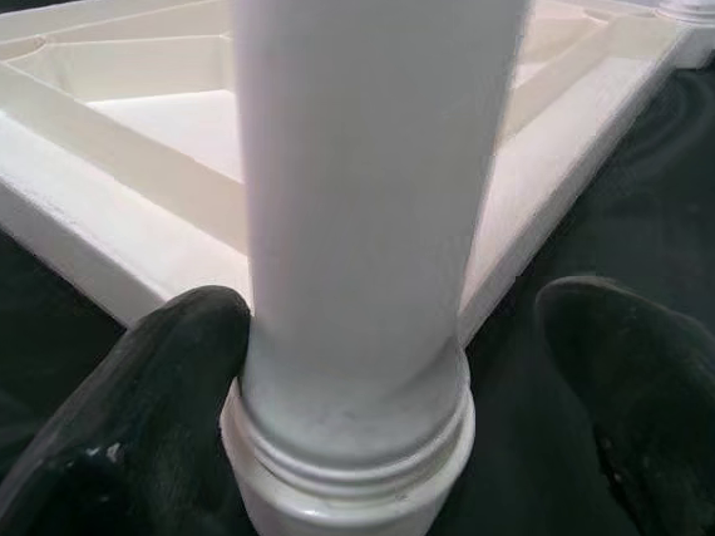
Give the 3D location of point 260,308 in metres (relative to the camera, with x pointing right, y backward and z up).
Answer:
(-0.016, -0.083, -0.006)

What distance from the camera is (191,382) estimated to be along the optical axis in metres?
0.070

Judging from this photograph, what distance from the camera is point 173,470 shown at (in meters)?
0.065

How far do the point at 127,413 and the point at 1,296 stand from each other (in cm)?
13.9

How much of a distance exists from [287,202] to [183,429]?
0.033 m

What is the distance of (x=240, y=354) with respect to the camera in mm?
84

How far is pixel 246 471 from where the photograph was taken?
8.9 cm

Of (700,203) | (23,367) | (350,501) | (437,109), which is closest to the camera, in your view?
(437,109)

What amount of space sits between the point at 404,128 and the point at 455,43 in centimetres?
1.1

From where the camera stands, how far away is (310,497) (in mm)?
86

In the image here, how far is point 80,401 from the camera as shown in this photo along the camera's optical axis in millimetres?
61

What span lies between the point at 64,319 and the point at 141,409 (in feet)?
0.392

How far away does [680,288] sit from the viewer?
20.2 centimetres

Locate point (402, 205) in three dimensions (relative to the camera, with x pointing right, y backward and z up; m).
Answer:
(0.006, -0.064, 0.008)

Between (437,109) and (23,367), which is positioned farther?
(23,367)

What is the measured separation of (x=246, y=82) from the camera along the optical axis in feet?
0.210

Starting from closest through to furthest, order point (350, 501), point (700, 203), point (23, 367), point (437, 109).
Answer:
point (437, 109) → point (350, 501) → point (23, 367) → point (700, 203)

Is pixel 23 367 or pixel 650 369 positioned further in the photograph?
pixel 23 367

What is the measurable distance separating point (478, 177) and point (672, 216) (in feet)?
0.726

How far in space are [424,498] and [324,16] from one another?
77mm

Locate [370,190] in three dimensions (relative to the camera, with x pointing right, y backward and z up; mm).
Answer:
(2, -63, 10)

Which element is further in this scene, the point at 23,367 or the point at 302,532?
the point at 23,367

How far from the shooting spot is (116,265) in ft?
0.483
